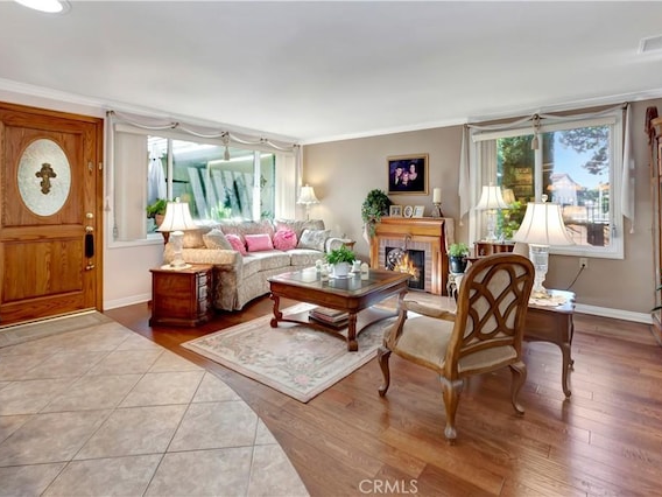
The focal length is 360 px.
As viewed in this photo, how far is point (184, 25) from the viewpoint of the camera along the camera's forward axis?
8.08ft

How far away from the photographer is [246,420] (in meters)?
2.07

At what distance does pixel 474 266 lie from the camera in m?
1.71

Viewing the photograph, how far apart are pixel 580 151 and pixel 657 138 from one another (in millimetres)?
947

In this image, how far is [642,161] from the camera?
12.2 feet

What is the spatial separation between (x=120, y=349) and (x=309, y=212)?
14.0 ft

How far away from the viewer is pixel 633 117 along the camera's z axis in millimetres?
3752

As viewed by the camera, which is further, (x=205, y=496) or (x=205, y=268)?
(x=205, y=268)

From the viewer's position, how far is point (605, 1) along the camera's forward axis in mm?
2103

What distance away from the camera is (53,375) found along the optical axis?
264 cm

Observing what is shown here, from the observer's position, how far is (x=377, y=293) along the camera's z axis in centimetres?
320

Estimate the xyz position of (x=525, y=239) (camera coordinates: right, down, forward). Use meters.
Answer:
(1.27, -0.06, 2.32)

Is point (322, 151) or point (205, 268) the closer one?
point (205, 268)

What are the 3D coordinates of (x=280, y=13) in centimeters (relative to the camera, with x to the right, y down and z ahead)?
(-32, -148, 229)

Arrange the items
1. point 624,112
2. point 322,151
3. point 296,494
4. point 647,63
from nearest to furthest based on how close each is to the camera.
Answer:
point 296,494 → point 647,63 → point 624,112 → point 322,151

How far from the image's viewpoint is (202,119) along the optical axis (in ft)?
16.9

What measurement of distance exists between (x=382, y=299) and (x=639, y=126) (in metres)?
3.32

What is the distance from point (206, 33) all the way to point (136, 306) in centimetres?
330

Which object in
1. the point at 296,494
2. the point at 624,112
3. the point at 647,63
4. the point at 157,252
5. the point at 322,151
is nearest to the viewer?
the point at 296,494

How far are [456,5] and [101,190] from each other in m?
4.14

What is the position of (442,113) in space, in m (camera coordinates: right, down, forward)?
(1.47, -1.77, 4.70)

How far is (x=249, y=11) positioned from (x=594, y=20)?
7.34 feet
